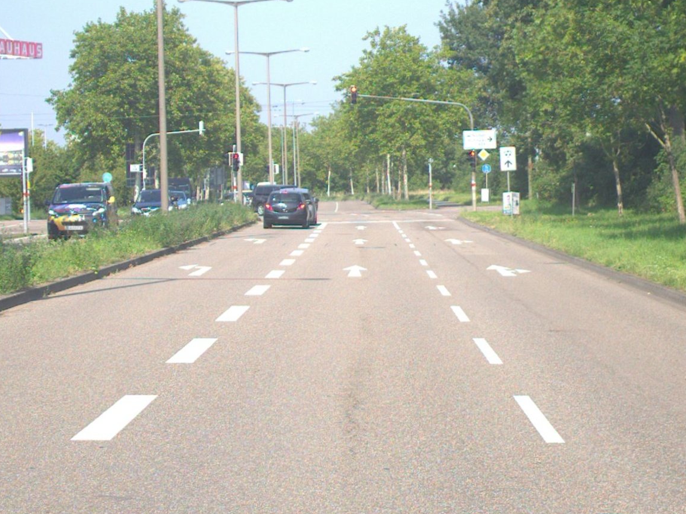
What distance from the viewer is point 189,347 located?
2087cm

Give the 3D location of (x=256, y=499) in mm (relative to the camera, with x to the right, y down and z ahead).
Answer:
(-456, 1263, 10763)

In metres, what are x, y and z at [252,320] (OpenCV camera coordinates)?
(-1.11, 0.77, 25.12)

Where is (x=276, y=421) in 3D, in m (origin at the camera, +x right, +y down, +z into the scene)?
(-0.47, 1.15, 14.45)

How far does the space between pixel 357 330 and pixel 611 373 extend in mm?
5915

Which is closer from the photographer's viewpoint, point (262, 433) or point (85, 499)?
point (85, 499)

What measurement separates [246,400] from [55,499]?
5.29 m

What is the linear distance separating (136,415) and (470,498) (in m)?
4.46

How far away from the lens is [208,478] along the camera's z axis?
37.6 feet

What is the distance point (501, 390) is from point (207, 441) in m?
4.05

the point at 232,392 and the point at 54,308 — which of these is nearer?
the point at 232,392

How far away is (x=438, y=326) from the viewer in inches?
954

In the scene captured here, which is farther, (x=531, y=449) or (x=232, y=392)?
(x=232, y=392)

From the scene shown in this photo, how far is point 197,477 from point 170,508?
1.21 meters

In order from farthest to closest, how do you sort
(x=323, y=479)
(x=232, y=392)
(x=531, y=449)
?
(x=232, y=392) > (x=531, y=449) > (x=323, y=479)

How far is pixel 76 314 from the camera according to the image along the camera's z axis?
25865 mm

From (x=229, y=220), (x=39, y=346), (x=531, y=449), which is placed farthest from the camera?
(x=229, y=220)

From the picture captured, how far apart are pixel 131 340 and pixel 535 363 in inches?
190

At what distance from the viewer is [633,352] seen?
20.4 m

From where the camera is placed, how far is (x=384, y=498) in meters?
10.8

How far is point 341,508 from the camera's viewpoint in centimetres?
1034

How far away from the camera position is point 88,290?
31903 mm

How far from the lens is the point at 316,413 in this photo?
49.0ft
